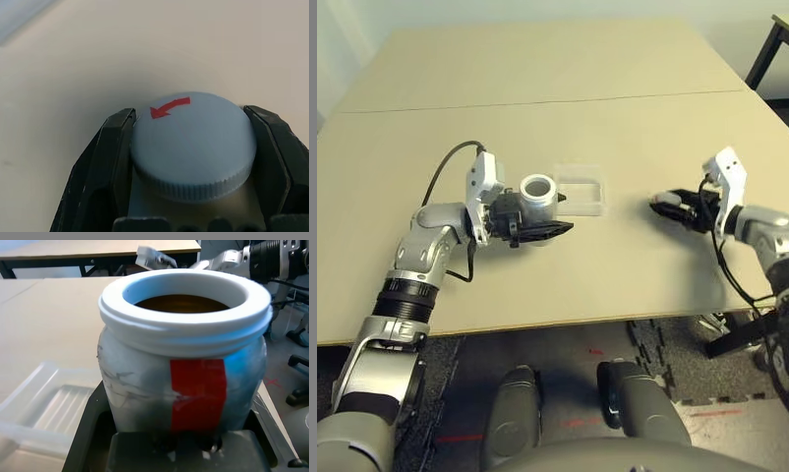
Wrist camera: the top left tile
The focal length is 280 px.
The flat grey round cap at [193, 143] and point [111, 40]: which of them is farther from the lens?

point [111, 40]

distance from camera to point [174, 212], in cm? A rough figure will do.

12 centimetres

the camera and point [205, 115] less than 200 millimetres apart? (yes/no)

yes

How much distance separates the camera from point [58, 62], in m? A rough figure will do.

0.16 metres

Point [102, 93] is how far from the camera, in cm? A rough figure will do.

15 centimetres

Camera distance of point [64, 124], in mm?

142 millimetres

